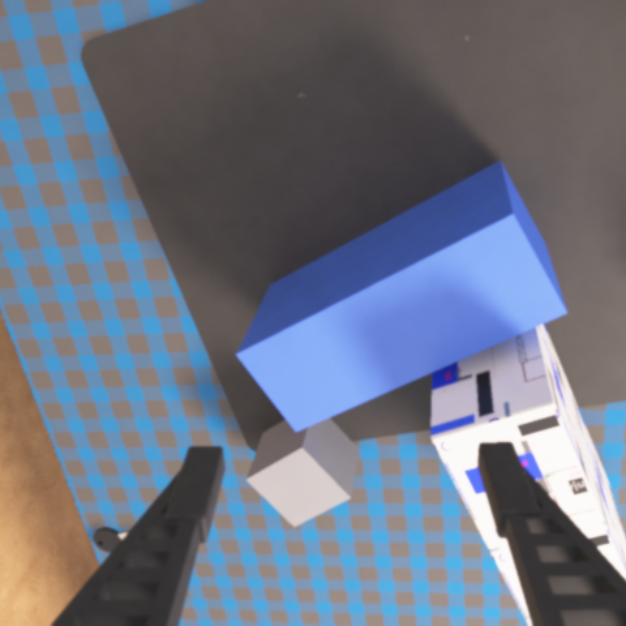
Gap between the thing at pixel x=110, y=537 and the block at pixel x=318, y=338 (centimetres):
20 cm
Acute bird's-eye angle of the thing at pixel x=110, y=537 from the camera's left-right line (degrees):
41°
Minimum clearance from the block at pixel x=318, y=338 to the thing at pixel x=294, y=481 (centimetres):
3 cm
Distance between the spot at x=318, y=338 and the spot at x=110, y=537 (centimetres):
27 cm
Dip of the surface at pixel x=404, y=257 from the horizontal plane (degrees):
90°
